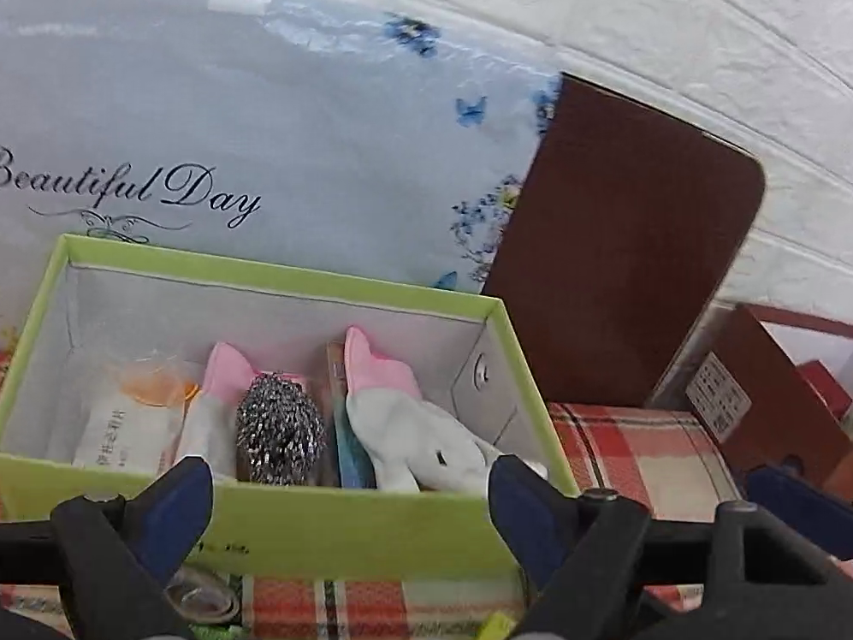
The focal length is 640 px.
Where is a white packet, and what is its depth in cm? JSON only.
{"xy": [124, 424], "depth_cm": 33.7}
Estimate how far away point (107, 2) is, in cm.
27.1
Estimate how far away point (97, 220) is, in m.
0.345
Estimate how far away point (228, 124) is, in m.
0.322
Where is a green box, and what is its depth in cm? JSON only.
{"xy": [274, 538], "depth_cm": 28.1}
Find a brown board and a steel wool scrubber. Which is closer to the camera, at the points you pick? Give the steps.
Brown board: at (624, 247), depth ≈ 41.3 cm
Steel wool scrubber: at (280, 429), depth ≈ 30.8 cm
Depths: 30.8 < 41.3
Answer: steel wool scrubber
